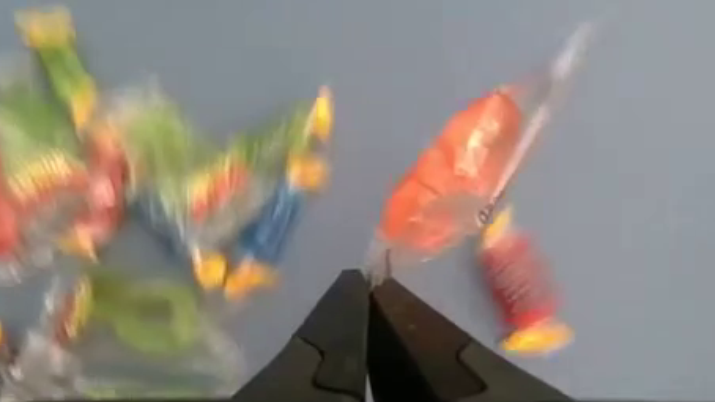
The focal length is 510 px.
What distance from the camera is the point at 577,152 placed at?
0.213 meters

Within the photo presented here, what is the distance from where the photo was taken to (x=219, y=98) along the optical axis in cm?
19.9

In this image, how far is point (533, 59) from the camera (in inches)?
8.75

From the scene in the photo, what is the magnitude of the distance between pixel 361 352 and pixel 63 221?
0.145 meters

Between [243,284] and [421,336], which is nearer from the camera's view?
[421,336]

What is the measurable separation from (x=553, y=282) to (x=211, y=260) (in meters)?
0.127

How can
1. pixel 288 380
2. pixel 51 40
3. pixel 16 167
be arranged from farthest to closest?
1. pixel 51 40
2. pixel 16 167
3. pixel 288 380

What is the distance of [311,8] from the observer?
21.6 cm

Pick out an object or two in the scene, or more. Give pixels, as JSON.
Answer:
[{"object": "red-orange wrapped sweet", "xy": [457, 175]}]

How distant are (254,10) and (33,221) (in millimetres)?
120

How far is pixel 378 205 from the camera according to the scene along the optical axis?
196mm

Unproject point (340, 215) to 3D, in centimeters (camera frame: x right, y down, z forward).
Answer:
(-0.7, 0.5, 19.3)

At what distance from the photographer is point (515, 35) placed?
0.224m

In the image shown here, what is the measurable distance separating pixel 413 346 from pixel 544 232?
0.471ft

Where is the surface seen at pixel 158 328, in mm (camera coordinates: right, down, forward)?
(-68, 43, 168)

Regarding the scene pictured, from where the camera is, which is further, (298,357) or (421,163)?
(421,163)

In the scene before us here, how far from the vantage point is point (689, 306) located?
0.201m

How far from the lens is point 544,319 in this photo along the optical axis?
0.189 metres
